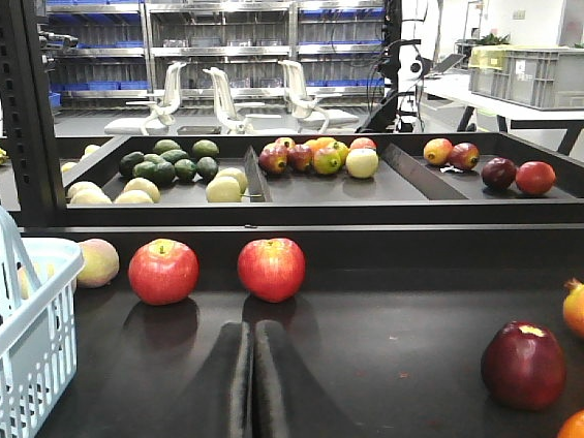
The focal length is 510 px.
If you slide a sheet of paper up over the printed photo from its bottom edge, which of the dark red apple seen at (523, 362) or the partly hidden apple seen at (362, 162) gets hidden first? the dark red apple
If someone looks at a mirrored copy of this photo, which side, left or right, should they search for the dark red apple seen at (523, 362)? left
Of right or left, which half of the picture contains the dark red apple seen at (523, 362)? right
Scanning upward from the bottom edge of the image, which of the partly hidden apple seen at (362, 162) or the dark red apple seen at (523, 362) do you hit last? the partly hidden apple
